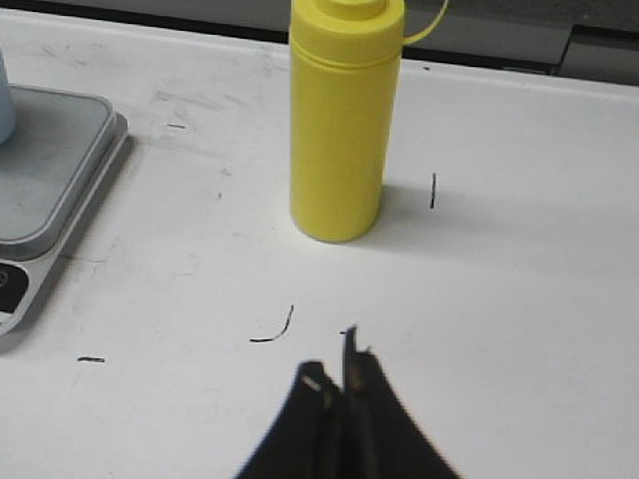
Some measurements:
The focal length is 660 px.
**Please tell me the depth of the spot at pixel column 616, row 254 as seen from the camera. [inches]**
18.0in

**how far behind the spot at pixel column 611, row 452, depth-wise, is the spot at pixel column 161, row 271 in inches?**
2.8in

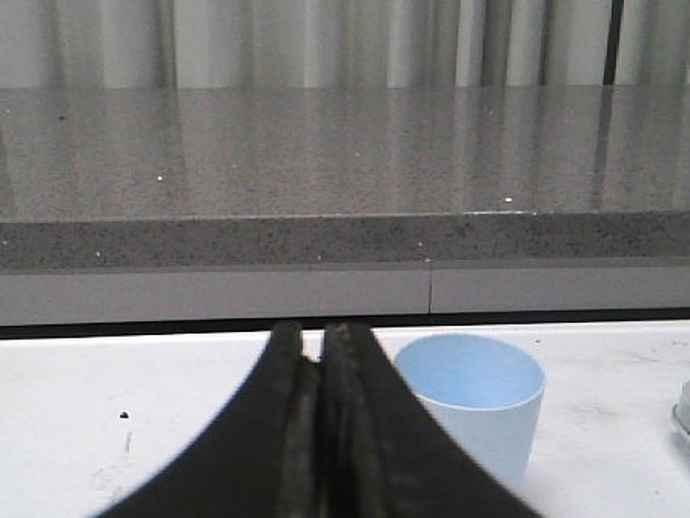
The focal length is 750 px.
**Please tell me the depth of the spot at pixel column 269, row 351 as seen from the camera. [inches]**
4.6in

